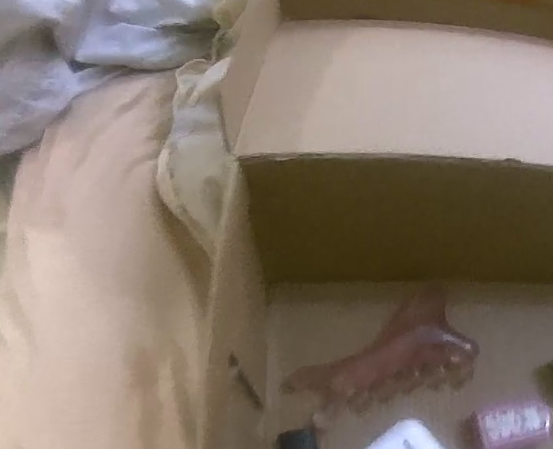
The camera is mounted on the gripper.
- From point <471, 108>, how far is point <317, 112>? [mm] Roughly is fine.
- 78 millimetres
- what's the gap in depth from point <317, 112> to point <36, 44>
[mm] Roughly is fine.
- 151 millimetres
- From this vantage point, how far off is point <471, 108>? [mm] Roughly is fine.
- 237 millimetres
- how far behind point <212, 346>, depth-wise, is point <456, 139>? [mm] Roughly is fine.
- 49 millimetres
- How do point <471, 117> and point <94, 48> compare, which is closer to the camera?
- point <471, 117>
